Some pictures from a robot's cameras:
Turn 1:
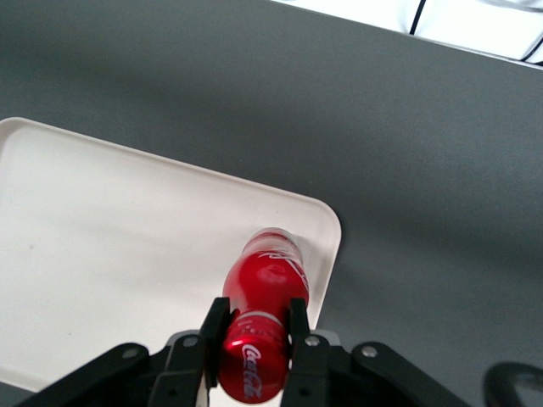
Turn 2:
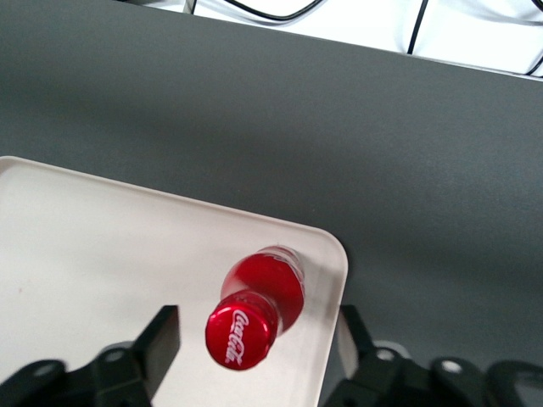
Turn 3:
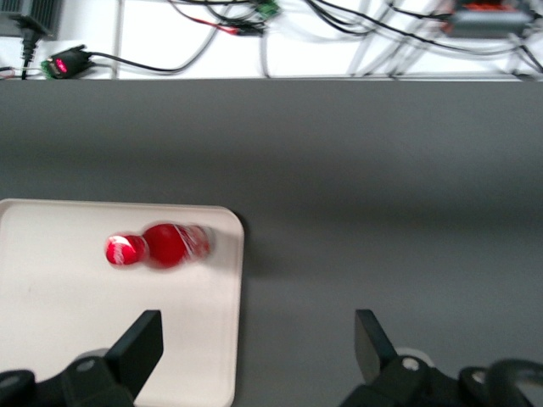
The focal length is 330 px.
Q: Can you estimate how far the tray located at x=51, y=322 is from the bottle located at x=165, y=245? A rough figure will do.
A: Roughly 28 centimetres.
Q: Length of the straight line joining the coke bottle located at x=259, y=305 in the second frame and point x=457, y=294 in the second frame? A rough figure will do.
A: Around 24 centimetres.
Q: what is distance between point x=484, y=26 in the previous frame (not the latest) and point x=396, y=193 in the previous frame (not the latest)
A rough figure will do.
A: Approximately 19 centimetres.
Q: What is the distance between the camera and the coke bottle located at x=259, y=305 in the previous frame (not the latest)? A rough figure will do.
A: Close to 13 centimetres.
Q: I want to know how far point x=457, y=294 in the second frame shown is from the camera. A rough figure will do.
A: Estimated at 30 centimetres.
